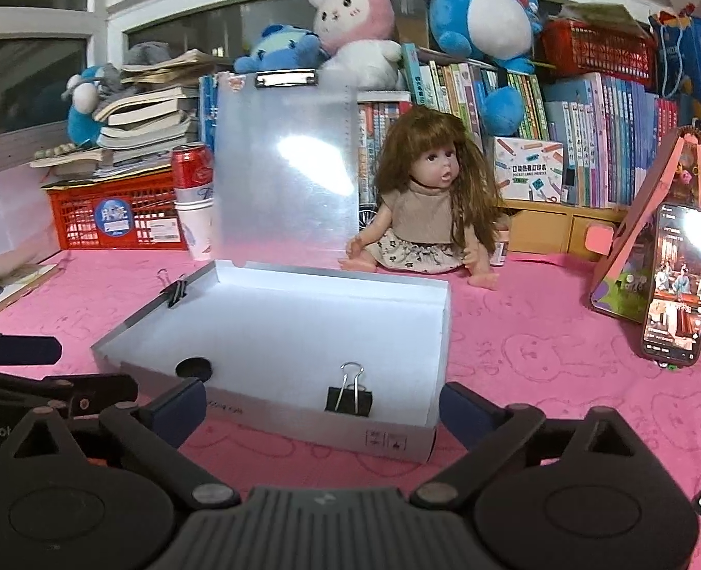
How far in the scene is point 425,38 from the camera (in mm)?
606

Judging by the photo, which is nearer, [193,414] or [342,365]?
[193,414]

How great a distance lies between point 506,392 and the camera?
0.30 meters

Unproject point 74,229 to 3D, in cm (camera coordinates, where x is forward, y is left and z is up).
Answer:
(66.4, 59.0, 12.2)

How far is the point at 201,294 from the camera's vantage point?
453 mm

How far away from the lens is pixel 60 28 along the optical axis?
543 mm

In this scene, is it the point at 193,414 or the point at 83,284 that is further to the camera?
the point at 83,284

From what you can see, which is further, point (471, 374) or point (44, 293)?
point (44, 293)

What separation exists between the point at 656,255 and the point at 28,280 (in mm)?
897

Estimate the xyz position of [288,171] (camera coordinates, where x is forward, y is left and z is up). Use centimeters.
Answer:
(56.0, 9.2, 17.2)

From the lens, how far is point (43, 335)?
365mm

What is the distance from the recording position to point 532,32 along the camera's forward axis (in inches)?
20.94

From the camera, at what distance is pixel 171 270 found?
0.55 m

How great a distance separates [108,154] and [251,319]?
45.9cm

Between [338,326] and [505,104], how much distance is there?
42.0 centimetres

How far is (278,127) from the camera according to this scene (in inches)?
21.86

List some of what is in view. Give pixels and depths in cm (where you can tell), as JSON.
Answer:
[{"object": "black binder clip", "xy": [349, 398], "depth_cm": 28.0}, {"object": "phone", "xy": [677, 292]}, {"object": "doll", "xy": [426, 204], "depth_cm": 50.8}, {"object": "shallow silver box", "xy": [398, 439], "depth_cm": 22.8}]

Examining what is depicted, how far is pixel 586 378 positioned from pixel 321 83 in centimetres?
53.5
